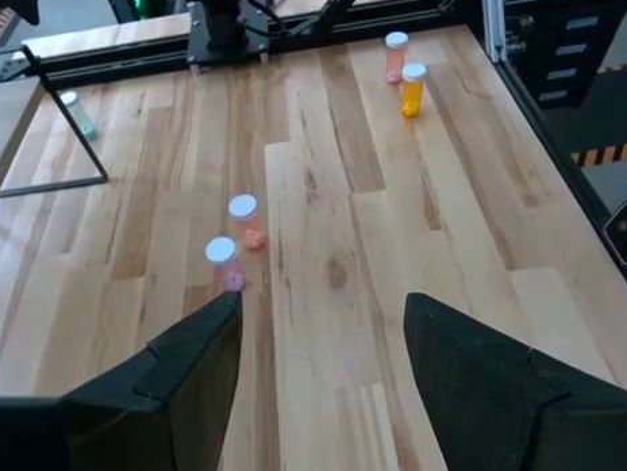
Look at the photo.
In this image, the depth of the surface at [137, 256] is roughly 46.2 centimetres.
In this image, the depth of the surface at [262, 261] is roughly 44.3 centimetres.
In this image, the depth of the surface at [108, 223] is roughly 49.5 centimetres.
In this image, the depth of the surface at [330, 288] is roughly 41.8 centimetres.
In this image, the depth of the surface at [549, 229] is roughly 43.7 centimetres.
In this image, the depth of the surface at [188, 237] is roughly 47.2 centimetres.
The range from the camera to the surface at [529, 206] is 45.6 centimetres.
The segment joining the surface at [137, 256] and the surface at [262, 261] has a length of 14.0 centimetres.
